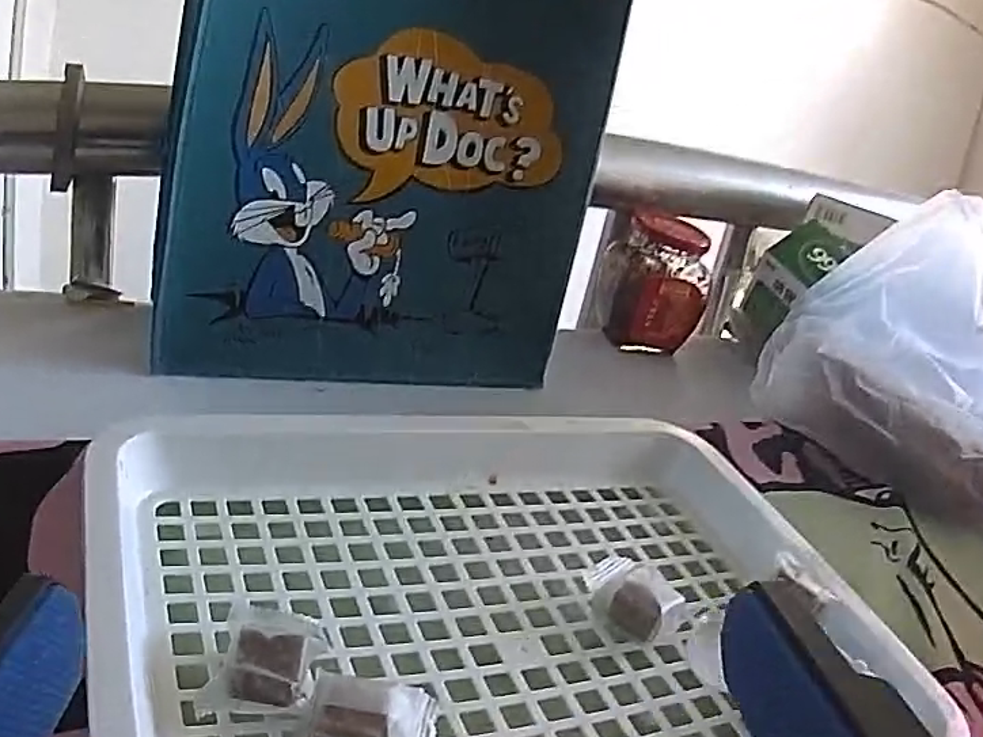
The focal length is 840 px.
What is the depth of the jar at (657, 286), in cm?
65.5
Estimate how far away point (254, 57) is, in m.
0.421
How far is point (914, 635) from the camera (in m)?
0.359
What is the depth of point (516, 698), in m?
0.286
